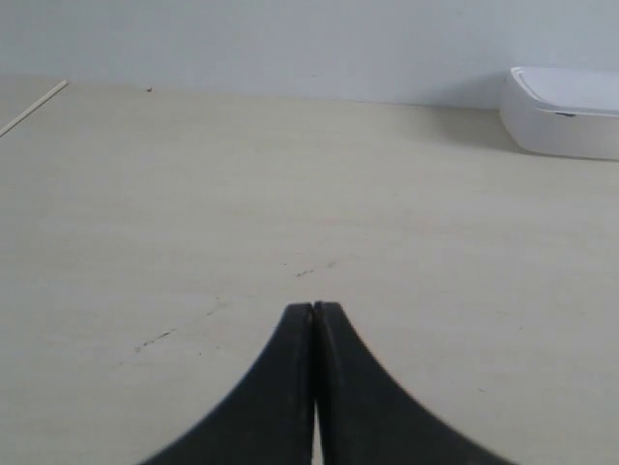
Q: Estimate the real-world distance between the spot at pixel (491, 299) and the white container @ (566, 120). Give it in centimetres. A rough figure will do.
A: 28 centimetres
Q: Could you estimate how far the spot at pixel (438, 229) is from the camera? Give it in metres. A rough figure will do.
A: 0.44 metres
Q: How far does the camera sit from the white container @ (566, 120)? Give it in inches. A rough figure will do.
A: 21 inches
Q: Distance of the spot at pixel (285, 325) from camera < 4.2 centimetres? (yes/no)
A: no
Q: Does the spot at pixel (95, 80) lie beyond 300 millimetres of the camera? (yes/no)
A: yes
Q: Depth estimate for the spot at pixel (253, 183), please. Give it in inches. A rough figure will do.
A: 19 inches
